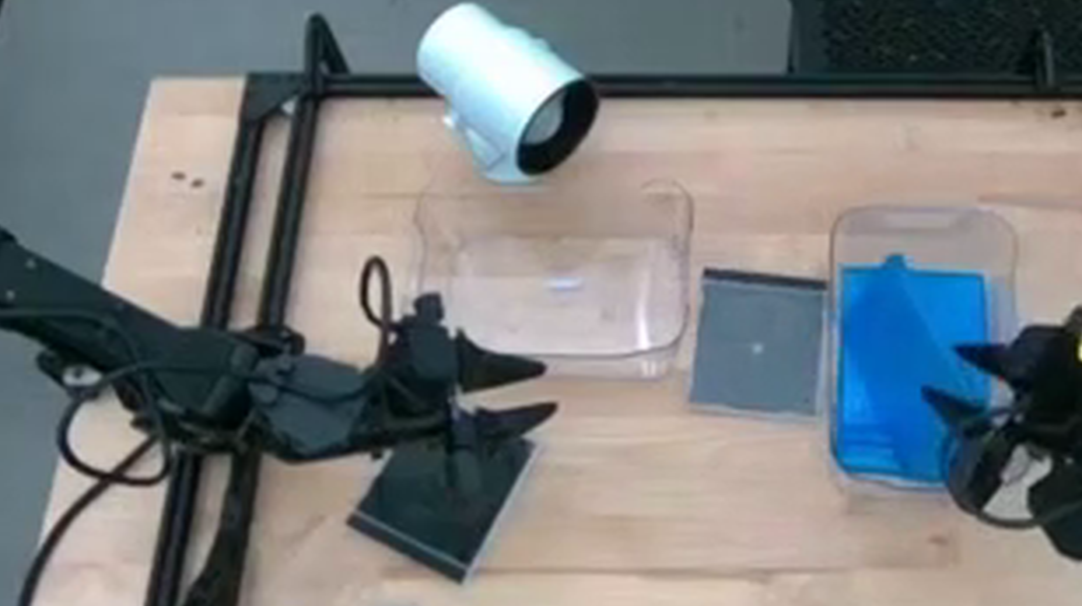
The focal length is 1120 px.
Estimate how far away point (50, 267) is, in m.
0.74
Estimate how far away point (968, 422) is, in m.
0.81
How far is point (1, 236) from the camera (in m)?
0.73
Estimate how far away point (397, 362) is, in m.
0.81
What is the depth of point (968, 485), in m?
0.77
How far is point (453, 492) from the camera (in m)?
0.79
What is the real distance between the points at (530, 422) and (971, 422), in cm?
33.3
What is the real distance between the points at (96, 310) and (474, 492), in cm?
28.5
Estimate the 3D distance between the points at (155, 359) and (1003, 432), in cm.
60.5
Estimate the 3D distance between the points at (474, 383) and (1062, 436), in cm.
45.2
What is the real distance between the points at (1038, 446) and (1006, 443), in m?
0.02
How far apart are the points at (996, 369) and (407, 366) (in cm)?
44.9
